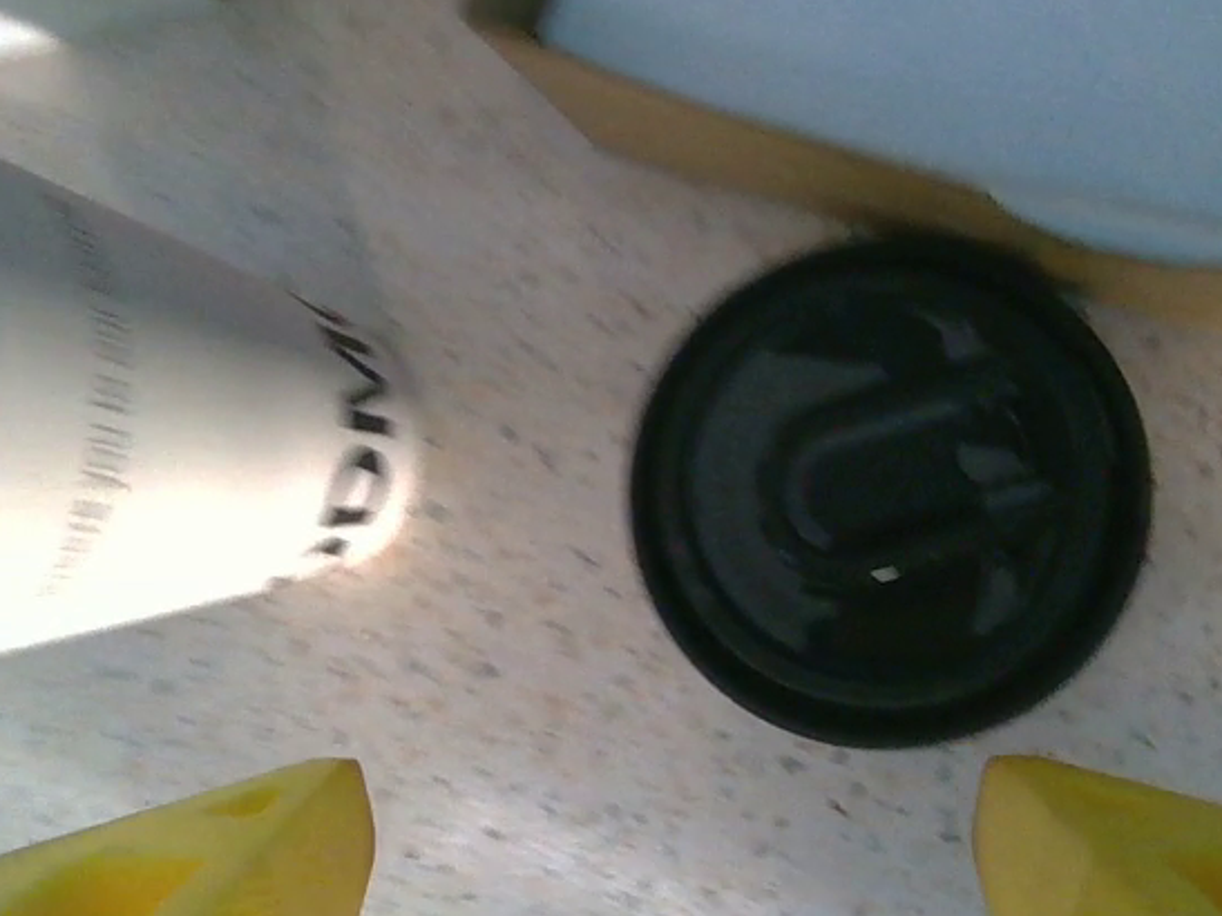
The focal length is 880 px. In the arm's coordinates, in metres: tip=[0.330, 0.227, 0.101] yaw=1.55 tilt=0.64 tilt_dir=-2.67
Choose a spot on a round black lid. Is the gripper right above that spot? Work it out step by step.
Round black lid: pixel (890, 494)
Where the gripper would land: (787, 709)
Error right in the image: about 0.018 m
Error up in the image: about 0.035 m
Image right, in the arm's axes = (cos(yaw), sin(yaw)) = (cos(1.55), sin(1.55)) = (0.021, 1.000)
Image up, in the arm's axes = (-sin(yaw), cos(yaw)) = (-1.000, 0.021)
Move = error right * image right + error up * image up = 0.018 * (0.021, 1.000) + 0.035 * (-1.000, 0.021) = (-0.035, 0.019) m
Goal = tip + move = (0.330, 0.227) + (-0.035, 0.019) = (0.295, 0.246) m
Distance to move = sqrt((-0.035)^2 + 0.019^2) = 0.040 m
Lined up (within 0.02 m)? 0.040 >= 0.02, so no
